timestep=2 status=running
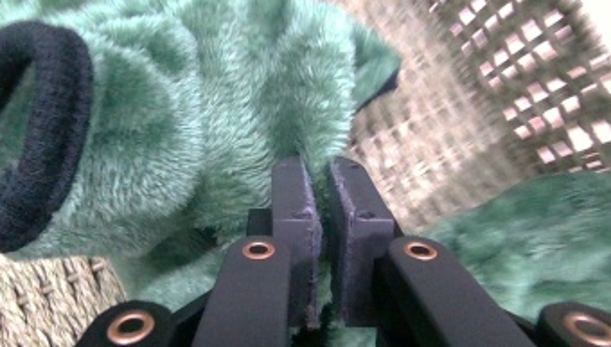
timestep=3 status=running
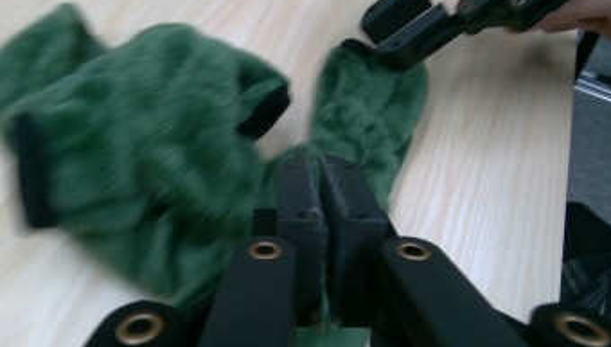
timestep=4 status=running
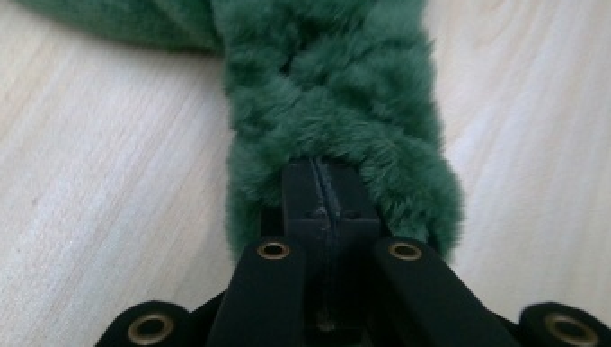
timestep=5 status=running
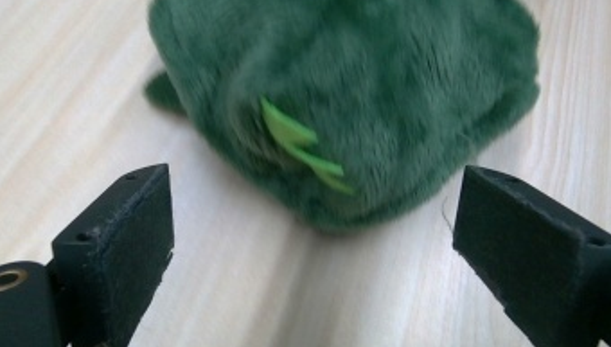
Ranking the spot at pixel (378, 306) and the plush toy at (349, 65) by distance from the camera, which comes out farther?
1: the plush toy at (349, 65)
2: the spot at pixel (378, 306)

2

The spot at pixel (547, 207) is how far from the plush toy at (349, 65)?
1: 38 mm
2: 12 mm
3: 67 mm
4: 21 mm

3

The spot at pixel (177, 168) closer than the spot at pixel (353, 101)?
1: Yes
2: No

2

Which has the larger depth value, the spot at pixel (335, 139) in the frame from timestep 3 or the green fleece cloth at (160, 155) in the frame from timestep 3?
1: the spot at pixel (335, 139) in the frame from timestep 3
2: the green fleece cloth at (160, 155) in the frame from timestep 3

1

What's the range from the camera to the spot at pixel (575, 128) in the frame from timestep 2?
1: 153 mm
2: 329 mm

1

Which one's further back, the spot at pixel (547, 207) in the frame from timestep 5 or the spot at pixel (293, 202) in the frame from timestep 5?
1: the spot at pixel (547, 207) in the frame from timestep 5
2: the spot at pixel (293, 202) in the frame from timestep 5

2

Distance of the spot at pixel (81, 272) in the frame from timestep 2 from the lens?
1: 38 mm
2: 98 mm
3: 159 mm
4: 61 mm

3

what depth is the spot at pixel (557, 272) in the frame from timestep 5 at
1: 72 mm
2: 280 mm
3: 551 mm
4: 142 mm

1

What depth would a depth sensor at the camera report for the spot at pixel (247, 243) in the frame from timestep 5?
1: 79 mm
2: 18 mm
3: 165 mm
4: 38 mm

3

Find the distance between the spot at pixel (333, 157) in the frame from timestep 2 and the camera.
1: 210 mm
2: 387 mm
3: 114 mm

3

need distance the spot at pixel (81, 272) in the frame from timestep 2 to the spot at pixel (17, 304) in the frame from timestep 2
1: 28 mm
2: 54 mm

1

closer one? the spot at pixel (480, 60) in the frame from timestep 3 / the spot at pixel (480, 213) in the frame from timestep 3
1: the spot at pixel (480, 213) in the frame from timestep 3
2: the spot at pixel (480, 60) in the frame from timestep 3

1

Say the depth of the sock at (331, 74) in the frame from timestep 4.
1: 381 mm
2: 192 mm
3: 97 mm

3

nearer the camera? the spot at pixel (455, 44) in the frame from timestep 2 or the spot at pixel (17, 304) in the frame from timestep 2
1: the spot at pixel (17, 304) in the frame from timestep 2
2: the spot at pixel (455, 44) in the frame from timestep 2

1

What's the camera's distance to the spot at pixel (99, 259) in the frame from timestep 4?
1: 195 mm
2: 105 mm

2

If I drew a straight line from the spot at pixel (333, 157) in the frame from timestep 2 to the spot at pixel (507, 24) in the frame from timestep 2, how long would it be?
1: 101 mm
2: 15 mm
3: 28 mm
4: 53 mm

1

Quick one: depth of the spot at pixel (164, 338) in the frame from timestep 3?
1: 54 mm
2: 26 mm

1

